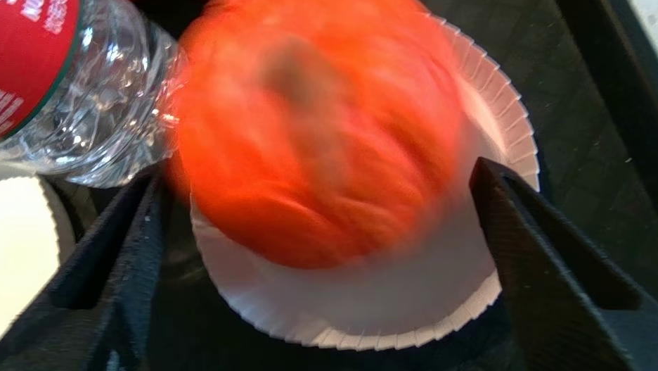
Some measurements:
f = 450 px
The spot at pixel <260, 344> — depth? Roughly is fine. roughly 15 centimeters
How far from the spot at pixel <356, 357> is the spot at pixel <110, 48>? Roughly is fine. roughly 12 centimeters
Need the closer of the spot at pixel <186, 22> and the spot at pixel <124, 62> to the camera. the spot at pixel <124, 62>
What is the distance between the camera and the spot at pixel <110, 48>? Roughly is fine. roughly 13 centimeters
